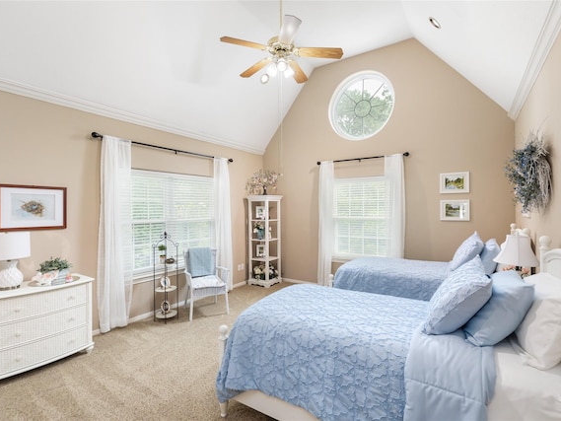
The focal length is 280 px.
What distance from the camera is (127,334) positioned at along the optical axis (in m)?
3.38

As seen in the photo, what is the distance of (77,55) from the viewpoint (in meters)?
2.93

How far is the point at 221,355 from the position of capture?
2.06m

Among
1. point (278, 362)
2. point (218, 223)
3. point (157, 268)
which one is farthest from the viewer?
point (218, 223)

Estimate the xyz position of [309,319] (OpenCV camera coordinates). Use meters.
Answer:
(0.19, 0.70, 1.82)

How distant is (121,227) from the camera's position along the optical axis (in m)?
3.54

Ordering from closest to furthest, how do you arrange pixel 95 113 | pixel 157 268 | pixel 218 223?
pixel 95 113 < pixel 157 268 < pixel 218 223

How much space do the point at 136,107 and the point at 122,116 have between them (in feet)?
0.66

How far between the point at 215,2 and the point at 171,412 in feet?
12.9

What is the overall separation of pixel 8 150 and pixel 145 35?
1.75 meters

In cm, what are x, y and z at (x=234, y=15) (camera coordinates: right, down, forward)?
(-55, -234, 343)

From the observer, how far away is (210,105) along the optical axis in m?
4.34

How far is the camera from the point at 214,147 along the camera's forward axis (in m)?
4.87

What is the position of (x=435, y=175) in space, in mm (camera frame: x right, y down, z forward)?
(2290, -511, 4088)

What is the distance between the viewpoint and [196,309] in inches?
164

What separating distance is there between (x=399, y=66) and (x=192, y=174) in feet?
11.9

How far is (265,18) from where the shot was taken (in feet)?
11.9

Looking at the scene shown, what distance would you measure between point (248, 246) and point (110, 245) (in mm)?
2529

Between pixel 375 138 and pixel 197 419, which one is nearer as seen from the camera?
pixel 197 419

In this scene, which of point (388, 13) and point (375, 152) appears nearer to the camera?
point (388, 13)

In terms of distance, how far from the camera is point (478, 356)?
1320 mm

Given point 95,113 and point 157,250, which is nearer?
point 95,113

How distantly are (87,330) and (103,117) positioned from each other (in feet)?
7.81
